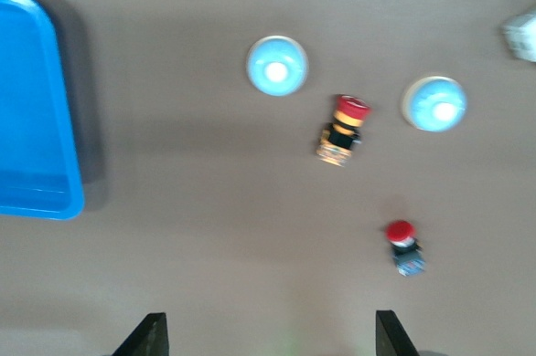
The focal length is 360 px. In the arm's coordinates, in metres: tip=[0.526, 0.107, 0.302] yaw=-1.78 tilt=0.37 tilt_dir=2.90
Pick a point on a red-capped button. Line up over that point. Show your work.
Red-capped button: pixel (399, 231)
Spot straight below the gripper: (285, 124)
Gap right in the image ≈ 0.153 m
Gap up in the image ≈ -0.146 m
Image right, in the arm's axes = (cos(yaw), sin(yaw)) = (cos(-1.78), sin(-1.78)) = (-0.208, -0.978)
Image up, in the arm's axes = (-sin(yaw), cos(yaw)) = (0.978, -0.208)
Move = gap right × image right + gap up × image up = 0.153 × (-0.208, -0.978) + (-0.146) × (0.978, -0.208) = (-0.175, -0.119) m
New position = tip + move = (0.526, 0.107) + (-0.175, -0.119) = (0.351, -0.012) m
Length of the move = √((-0.175)² + (-0.119)²) = 0.212 m
Lined up before moving (within 0.02 m)? 0.212 ≥ 0.02, so no
